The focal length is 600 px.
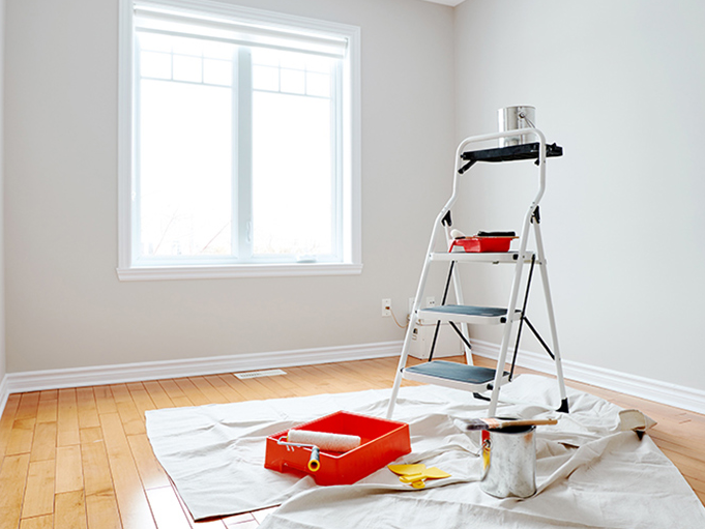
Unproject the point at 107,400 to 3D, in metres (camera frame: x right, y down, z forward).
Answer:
(-1.19, 0.66, 2.94)

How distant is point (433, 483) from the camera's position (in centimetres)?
177

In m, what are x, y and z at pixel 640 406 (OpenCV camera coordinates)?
(1.35, 0.66, 2.79)

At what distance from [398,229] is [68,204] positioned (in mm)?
2048

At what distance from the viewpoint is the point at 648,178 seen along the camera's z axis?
294cm

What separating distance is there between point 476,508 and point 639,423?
961 millimetres

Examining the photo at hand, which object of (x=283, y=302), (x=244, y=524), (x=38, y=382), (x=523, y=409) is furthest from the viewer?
(x=283, y=302)

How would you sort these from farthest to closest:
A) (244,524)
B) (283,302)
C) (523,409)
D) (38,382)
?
(283,302), (38,382), (523,409), (244,524)

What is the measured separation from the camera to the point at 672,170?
2.83 m

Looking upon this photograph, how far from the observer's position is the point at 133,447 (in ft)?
7.33

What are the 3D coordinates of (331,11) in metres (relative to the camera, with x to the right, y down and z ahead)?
(-0.13, -1.63, 3.95)

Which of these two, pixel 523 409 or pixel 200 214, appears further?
pixel 200 214

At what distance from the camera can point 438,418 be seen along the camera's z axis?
2.35 metres

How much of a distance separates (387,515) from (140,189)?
2.55m

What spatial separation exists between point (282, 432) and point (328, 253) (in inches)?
78.0

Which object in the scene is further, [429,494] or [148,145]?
[148,145]

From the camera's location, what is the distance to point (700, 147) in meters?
2.69

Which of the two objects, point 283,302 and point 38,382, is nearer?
point 38,382

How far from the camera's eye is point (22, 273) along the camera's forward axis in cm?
314

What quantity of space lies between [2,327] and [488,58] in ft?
10.8

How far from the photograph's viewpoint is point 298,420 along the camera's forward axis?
2.48m

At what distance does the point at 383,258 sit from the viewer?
13.5 ft

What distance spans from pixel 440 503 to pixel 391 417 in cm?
84
